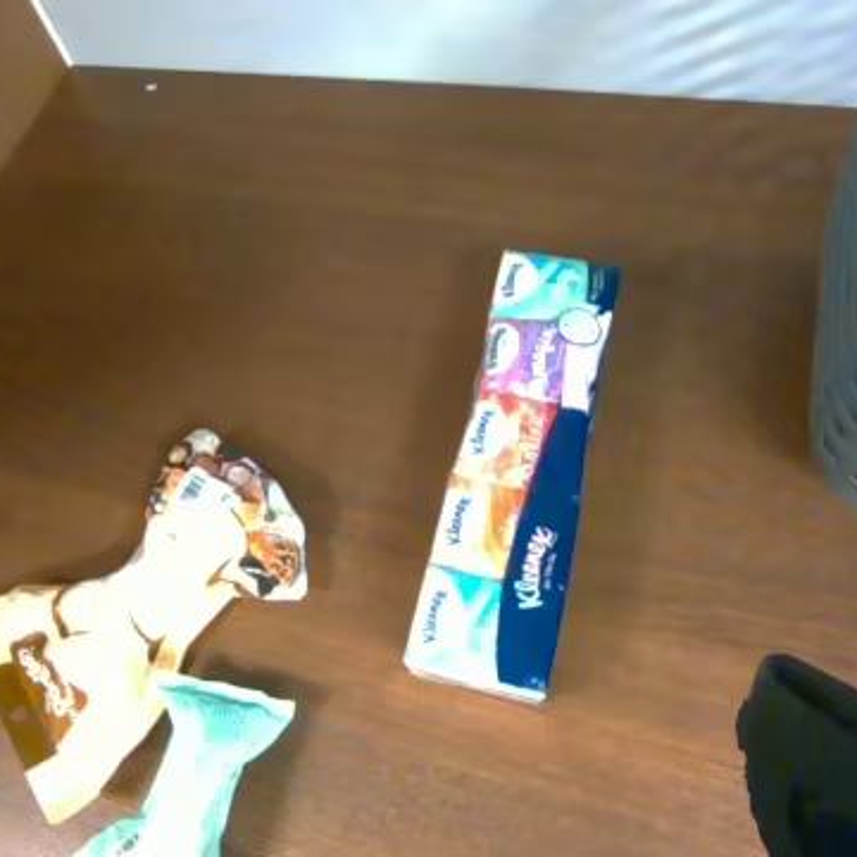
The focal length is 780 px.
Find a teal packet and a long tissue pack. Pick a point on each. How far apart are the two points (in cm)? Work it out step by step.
Teal packet: pixel (232, 722), depth: about 42.8 cm
Long tissue pack: pixel (486, 629), depth: about 39.5 cm
Offset in the image plane: about 14.9 cm
Depth offset = 42.8 - 39.5 = 3.3 cm
Straight-line distance = sqrt(offset in the image plane^2 + depth offset^2) = sqrt(14.9^2 + 3.3^2) = 15.3 cm
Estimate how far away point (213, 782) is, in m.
0.42
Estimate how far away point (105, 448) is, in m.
0.56
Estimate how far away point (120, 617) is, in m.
0.47
